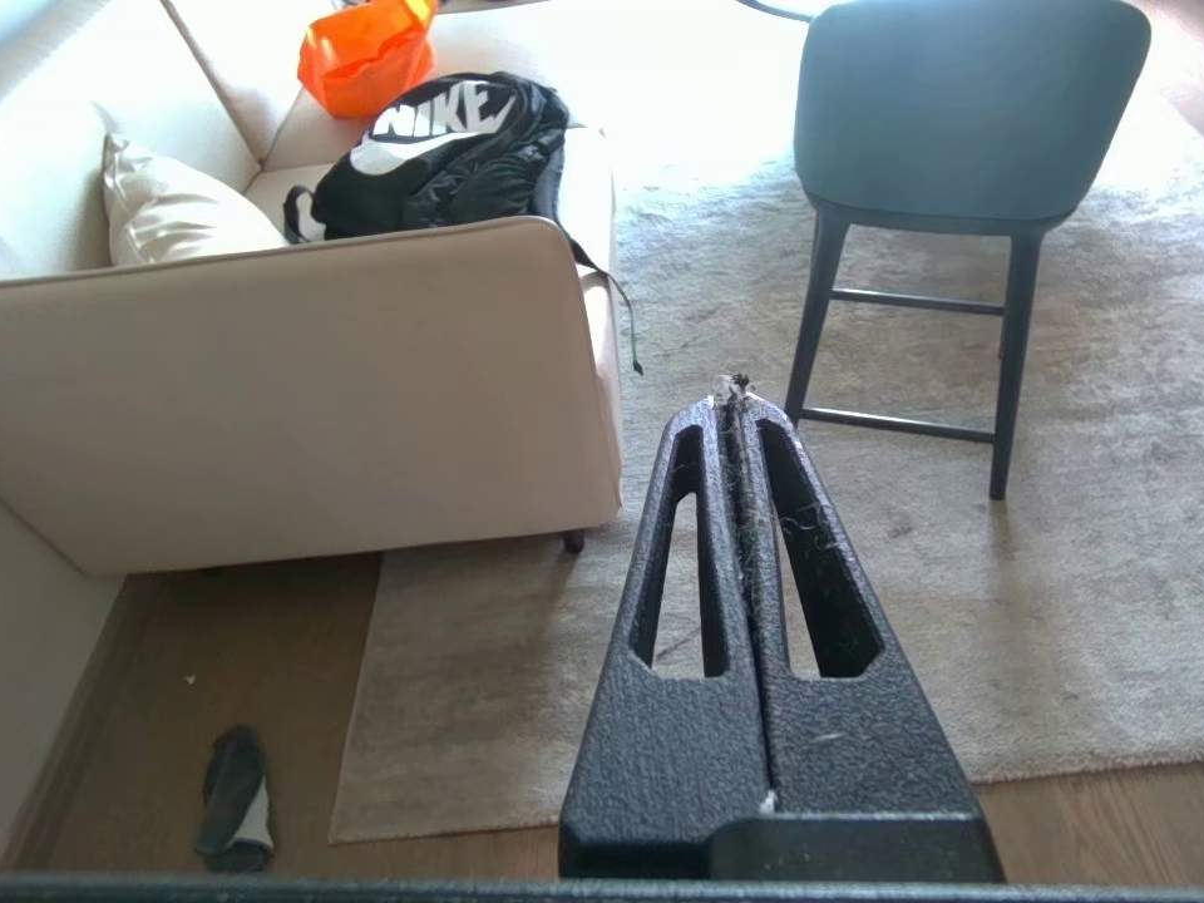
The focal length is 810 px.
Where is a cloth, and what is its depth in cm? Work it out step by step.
Pixel: (235, 799)
Edges: (202, 795), (270, 803)
Size in the image = sqrt((270 - 202)^2 + (803 - 795)^2) = 68 px
Actual size: about 9.2 cm
Depth = focal length * actual size / size in the image = 810 * 9.2 / 68 = 109.6 cm
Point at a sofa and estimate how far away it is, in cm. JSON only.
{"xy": [270, 388], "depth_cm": 98.2}
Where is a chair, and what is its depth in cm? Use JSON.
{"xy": [960, 152], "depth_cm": 97.2}
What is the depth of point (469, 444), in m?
1.083
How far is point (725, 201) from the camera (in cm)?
204.6
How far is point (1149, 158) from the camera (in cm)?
201.0
